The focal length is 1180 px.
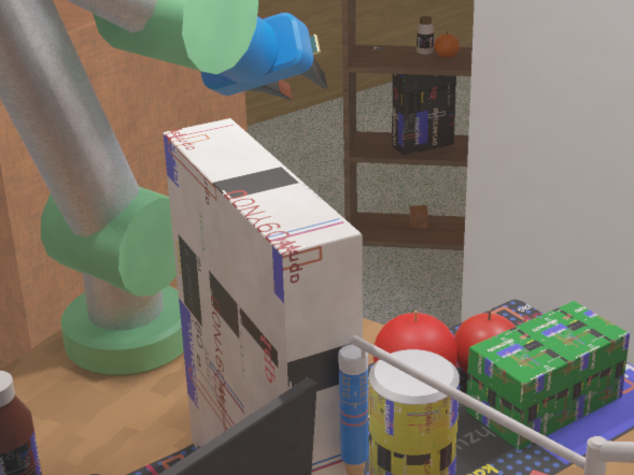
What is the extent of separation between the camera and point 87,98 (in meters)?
0.947

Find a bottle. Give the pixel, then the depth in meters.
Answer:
[3, 449], 0.870 meters

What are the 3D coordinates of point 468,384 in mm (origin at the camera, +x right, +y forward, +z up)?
(129, 997, -125)

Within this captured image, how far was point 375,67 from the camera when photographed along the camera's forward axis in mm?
2916

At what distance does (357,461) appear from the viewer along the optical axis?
765mm

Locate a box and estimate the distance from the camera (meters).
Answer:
(265, 303), 0.737 meters

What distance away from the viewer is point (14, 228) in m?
1.914

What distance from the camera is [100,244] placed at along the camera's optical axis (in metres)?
1.015

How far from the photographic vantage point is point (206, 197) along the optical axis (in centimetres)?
79.4

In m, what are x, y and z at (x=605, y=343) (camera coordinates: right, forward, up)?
(0.241, 0.980, -0.089)

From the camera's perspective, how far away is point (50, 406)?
40.77 inches

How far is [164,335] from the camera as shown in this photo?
3.512ft

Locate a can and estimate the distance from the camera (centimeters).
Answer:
(412, 441), 84.7 centimeters
